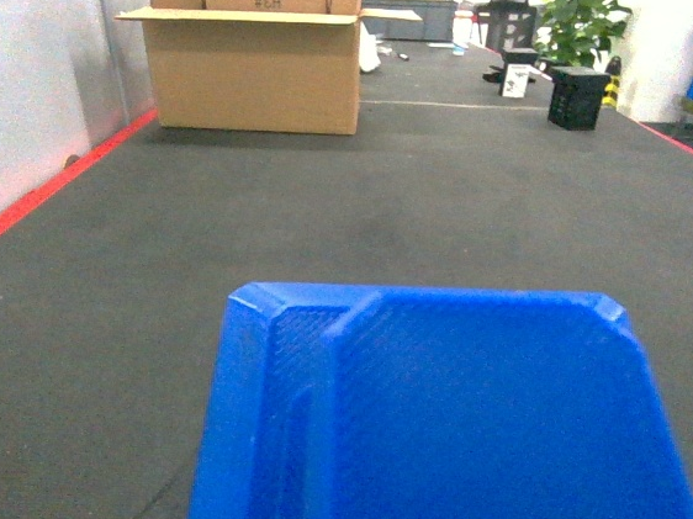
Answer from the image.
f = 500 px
does pixel column 209, row 306 sit closer to the lens than pixel column 216, row 407 does
Reply YES or NO.
NO

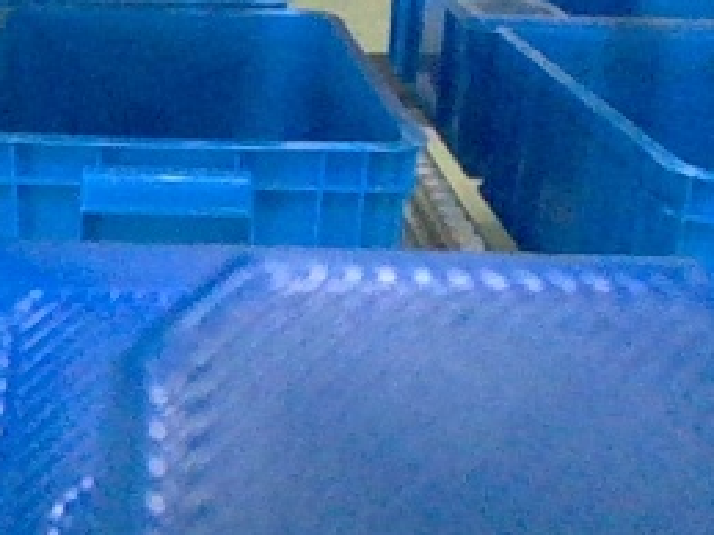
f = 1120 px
does pixel column 12, row 464 sit closer to the lens than pixel column 607, row 142 does
Reply YES or NO.
YES

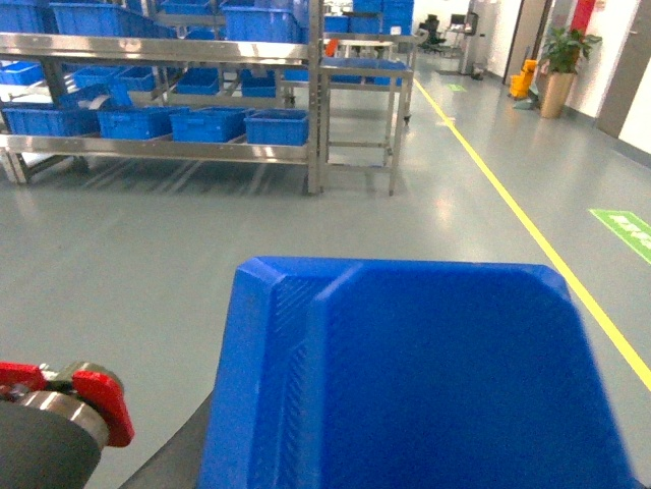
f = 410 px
does pixel column 627, row 241 sit closer to the lens than pixel column 411, row 286 does
Reply YES or NO.
NO

